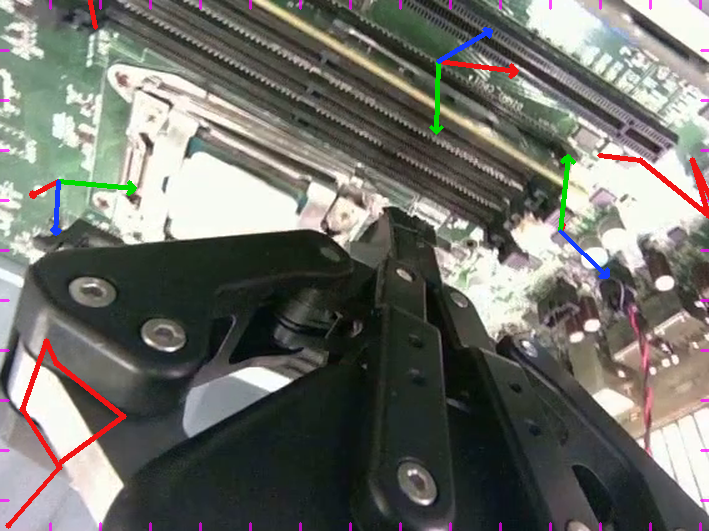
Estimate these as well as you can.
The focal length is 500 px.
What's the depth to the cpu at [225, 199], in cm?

Roughly 17.2 centimetres

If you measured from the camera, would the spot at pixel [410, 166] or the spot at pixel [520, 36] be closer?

The spot at pixel [520, 36]

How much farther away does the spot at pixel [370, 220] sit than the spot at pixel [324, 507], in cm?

Roughly 11.0 centimetres

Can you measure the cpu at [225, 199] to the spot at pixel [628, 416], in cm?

Roughly 16.6 centimetres

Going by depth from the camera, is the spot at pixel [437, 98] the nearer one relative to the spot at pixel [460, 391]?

No

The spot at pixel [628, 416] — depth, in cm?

Roughly 18.0 centimetres

